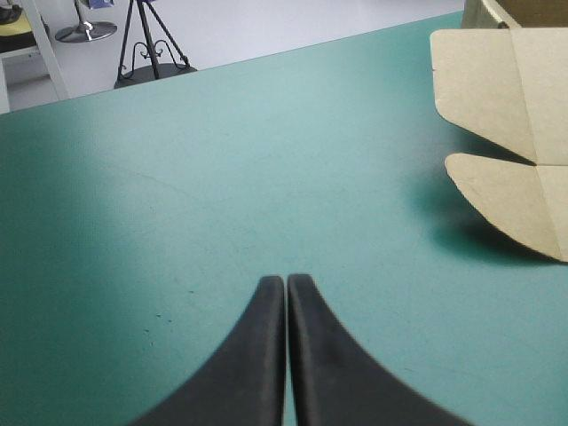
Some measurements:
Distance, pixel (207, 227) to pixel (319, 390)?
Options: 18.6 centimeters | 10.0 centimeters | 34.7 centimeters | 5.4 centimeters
34.7 centimeters
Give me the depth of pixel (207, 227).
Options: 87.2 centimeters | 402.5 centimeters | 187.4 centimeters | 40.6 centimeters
40.6 centimeters
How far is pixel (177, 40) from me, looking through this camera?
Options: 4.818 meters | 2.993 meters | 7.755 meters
2.993 meters
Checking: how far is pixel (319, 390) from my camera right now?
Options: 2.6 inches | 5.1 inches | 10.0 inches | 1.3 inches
2.6 inches
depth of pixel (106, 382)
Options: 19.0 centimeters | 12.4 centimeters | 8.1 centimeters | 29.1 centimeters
29.1 centimeters
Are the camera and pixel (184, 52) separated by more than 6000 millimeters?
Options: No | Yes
No
